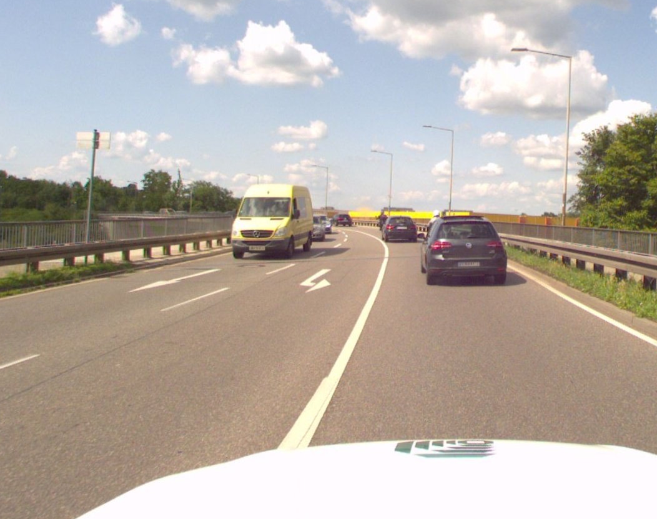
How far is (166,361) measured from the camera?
22.0 feet

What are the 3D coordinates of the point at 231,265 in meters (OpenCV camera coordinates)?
(-2.74, 0.12, 19.11)

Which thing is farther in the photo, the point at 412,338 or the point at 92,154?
the point at 92,154

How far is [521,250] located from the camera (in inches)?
761

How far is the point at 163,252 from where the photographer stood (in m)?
22.4

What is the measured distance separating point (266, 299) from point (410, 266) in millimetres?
7023

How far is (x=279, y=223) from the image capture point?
21.2 meters

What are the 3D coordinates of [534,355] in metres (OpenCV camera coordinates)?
(2.17, 1.00, 6.13)

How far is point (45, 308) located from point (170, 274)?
218 inches

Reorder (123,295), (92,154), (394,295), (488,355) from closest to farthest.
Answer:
(488,355) < (394,295) < (123,295) < (92,154)

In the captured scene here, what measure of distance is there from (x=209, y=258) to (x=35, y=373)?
1544 centimetres

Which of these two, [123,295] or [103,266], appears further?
[103,266]

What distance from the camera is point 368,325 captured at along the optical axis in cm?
842

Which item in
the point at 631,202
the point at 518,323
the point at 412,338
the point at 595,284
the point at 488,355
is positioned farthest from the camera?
the point at 631,202

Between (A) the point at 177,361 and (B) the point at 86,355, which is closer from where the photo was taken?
(A) the point at 177,361

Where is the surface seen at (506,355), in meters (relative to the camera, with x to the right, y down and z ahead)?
(1.94, 1.02, 6.36)

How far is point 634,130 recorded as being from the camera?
72.1 feet

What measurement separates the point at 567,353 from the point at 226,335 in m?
4.24

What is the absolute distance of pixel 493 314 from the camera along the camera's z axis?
8.86 meters

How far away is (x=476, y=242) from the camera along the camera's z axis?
1179cm

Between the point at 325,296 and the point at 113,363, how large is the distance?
17.2ft

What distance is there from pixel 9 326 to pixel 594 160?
73.0 feet

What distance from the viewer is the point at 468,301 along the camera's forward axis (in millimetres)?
10173
